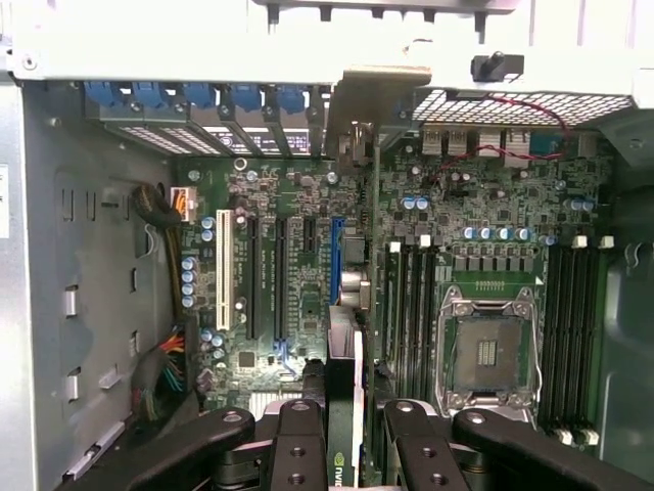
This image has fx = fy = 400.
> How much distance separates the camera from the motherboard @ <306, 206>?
11.6 inches
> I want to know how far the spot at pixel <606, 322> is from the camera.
12.0 inches
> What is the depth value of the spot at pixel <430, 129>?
10.6 inches
